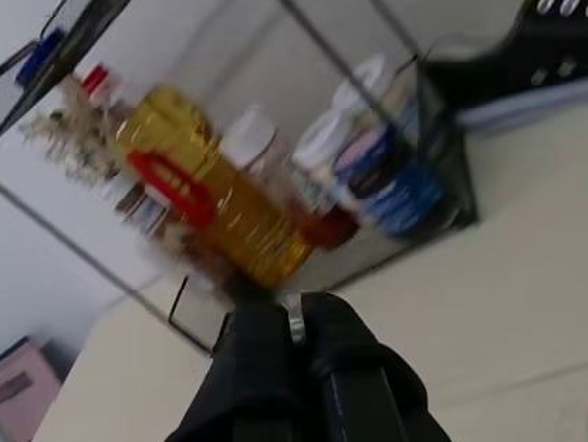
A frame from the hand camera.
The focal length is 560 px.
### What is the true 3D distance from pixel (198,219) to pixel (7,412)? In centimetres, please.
Around 88.0 centimetres.

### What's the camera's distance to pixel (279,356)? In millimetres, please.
Around 72 millimetres.

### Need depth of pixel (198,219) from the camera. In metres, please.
Around 0.534 metres.

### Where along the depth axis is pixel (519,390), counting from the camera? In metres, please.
Around 0.307 metres.

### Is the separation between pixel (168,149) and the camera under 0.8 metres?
Yes.

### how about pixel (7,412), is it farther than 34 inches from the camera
Yes.

